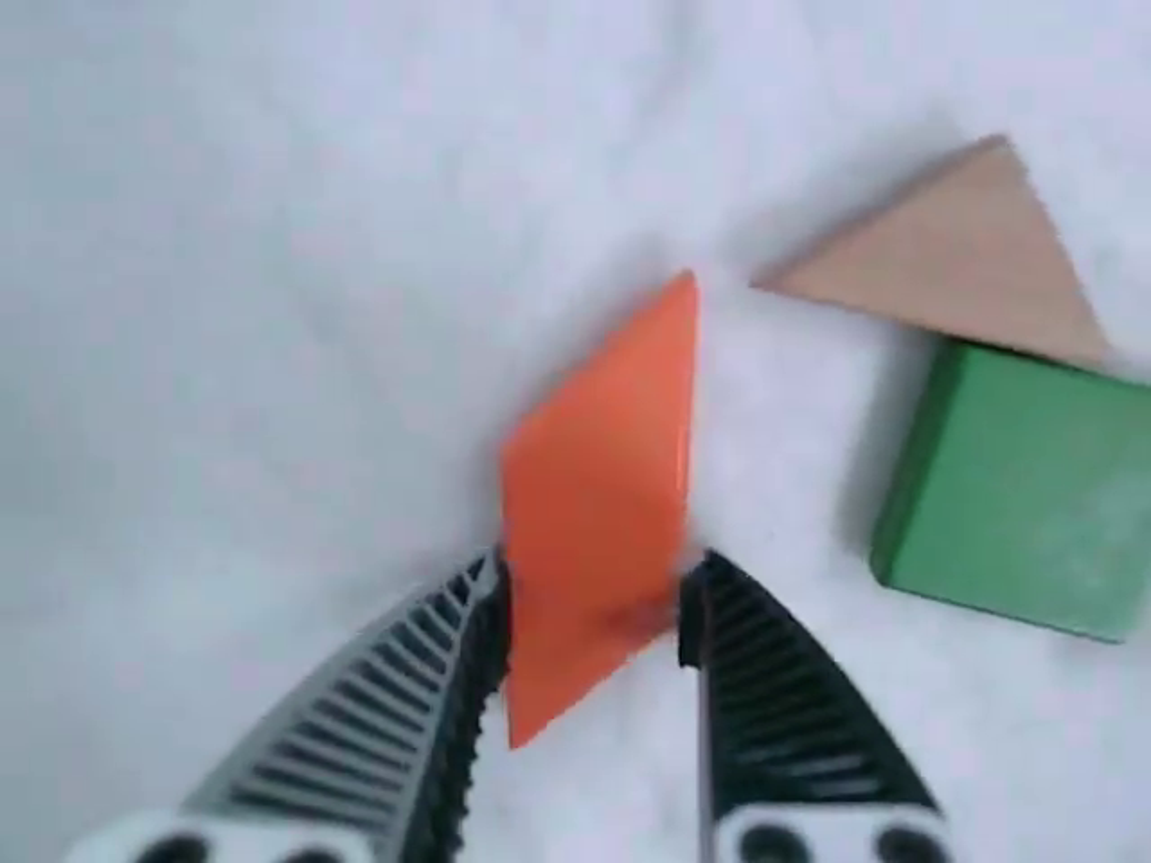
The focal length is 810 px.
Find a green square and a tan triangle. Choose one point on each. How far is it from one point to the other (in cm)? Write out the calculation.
Green square: at (1027, 493), depth ≈ 10.4 cm
Tan triangle: at (954, 250), depth ≈ 9.7 cm
Difference across the image ≈ 3.2 cm
Depth difference = 10.4 - 9.7 = 0.7 cm
Distance = √(difference across the image² + depth difference²) = √(3.2² + 0.7²) = 3.3 cm
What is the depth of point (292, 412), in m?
0.114
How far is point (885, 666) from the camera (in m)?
0.121
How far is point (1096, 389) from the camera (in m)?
0.100
